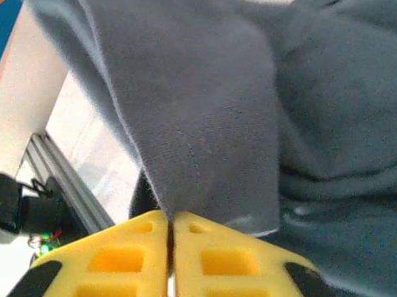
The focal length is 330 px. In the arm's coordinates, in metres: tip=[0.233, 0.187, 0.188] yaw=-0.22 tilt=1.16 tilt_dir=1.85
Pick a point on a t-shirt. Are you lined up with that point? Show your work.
T-shirt: at (194, 101)
Spot straight below the gripper: (353, 249)
Gap right in the picture ≈ 0.002 m
Gap up in the picture ≈ 0.043 m
Picture right, in the arm's axes = (cos(yaw), sin(yaw)) = (cos(-0.22), sin(-0.22)) = (0.976, -0.218)
Picture up, in the arm's axes = (-sin(yaw), cos(yaw)) = (0.218, 0.976)
Move = gap right * picture right + gap up * picture up = 0.002 * (0.976, -0.218) + 0.043 * (0.218, 0.976) = (0.011, 0.042) m
Target = tip + move = (0.233, 0.187) + (0.011, 0.042) = (0.244, 0.229) m
Distance to move = sqrt(0.011^2 + 0.042^2) = 0.043 m
Lined up (within 0.02 m)? 0.043 >= 0.02, so no
